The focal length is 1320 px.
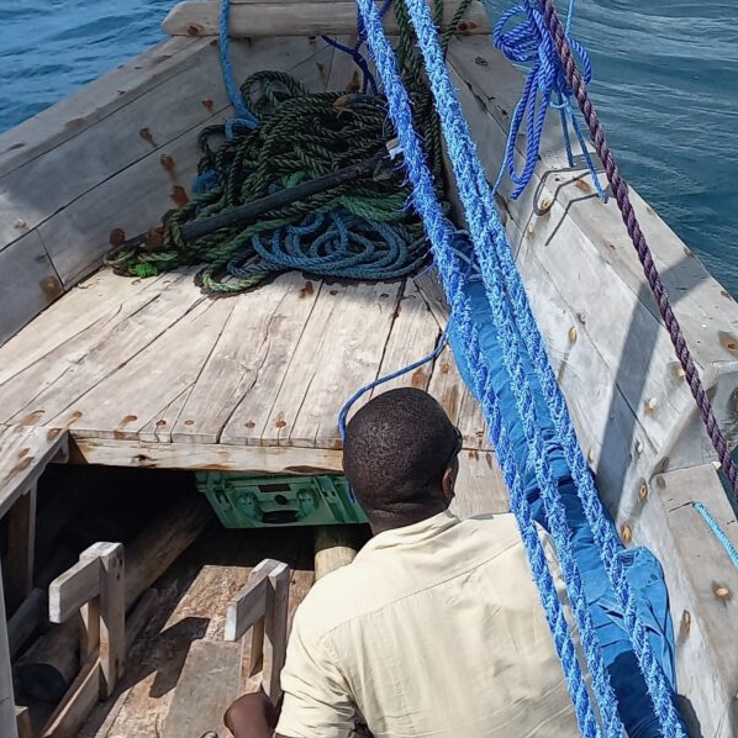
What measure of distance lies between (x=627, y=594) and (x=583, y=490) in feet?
0.69

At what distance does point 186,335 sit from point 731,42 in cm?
641

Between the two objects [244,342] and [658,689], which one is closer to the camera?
[658,689]

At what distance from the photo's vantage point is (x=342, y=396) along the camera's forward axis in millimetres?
3629

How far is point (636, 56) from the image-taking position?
29.9 ft

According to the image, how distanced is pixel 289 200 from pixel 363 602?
275 centimetres

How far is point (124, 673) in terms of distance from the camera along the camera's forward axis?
3328 millimetres

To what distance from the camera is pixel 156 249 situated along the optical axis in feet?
14.5

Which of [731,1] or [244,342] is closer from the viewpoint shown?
[244,342]

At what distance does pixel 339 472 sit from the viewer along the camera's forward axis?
3457 mm

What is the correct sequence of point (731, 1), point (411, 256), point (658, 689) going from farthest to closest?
point (731, 1) → point (411, 256) → point (658, 689)

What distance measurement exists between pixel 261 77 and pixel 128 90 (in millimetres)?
690

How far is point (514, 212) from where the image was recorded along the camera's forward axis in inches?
160

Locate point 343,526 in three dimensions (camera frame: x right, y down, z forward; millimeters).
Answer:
(-70, 439, 3719)

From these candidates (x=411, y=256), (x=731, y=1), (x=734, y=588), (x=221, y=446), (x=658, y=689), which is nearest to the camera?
(x=658, y=689)

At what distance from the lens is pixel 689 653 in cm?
256

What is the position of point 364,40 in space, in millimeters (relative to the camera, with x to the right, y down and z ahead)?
(-17, -1274, 5062)

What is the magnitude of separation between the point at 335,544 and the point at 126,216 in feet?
4.89

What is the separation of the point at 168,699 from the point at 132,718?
10 cm

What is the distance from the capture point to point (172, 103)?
15.4 feet

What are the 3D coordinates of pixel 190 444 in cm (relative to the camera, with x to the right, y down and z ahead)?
(-46, 19, 343)

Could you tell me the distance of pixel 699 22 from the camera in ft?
31.4

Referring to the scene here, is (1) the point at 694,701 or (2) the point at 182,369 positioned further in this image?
(2) the point at 182,369
